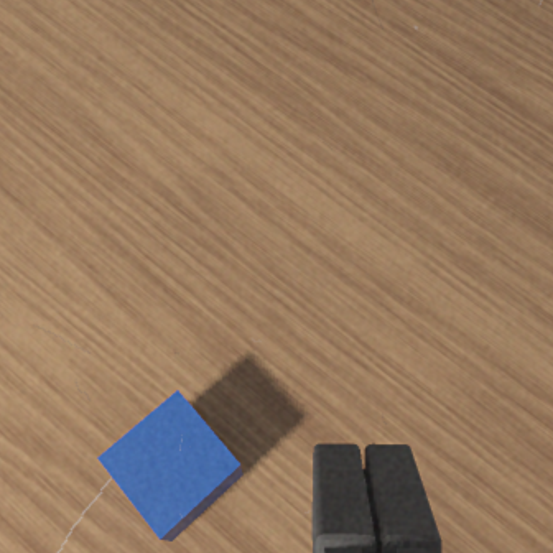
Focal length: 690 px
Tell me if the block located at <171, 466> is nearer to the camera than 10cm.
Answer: no
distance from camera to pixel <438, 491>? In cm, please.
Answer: 25.1
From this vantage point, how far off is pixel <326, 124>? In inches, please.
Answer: 12.0
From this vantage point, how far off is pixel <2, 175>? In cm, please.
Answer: 29.3
